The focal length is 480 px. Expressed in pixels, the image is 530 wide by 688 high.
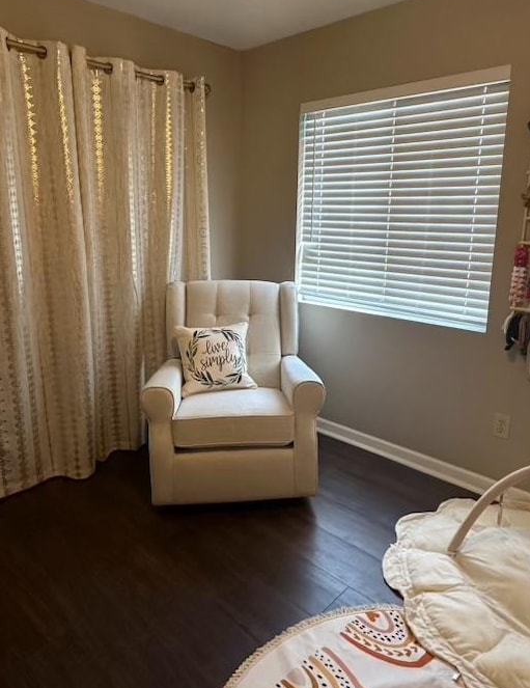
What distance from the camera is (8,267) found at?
2.16 metres

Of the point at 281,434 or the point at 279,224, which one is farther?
the point at 279,224

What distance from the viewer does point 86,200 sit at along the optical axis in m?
2.33

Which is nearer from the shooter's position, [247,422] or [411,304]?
[247,422]

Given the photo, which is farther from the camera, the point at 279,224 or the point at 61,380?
the point at 279,224

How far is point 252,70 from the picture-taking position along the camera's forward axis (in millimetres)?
3004

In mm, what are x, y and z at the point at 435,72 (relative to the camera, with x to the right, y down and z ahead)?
(833, -1331, 2231)

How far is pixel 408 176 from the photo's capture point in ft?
8.02

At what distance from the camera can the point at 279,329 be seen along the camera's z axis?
2.75 meters

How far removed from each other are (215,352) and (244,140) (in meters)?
1.59

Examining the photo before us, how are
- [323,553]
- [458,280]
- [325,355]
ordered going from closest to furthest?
1. [323,553]
2. [458,280]
3. [325,355]

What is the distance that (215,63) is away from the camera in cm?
293

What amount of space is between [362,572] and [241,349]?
3.89ft

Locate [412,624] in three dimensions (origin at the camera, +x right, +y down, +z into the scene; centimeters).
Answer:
(49, 92, 161)

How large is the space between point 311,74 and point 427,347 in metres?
1.72

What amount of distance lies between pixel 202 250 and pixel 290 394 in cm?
117

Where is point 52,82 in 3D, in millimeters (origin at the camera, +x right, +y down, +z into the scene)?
(-970, -1196, 2148)

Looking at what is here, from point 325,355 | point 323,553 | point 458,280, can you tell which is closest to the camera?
point 323,553

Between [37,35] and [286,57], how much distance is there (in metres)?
1.37

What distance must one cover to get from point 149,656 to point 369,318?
1.87 metres

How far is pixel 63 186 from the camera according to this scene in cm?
226

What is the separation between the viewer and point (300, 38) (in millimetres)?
2710

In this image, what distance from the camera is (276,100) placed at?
2913 millimetres
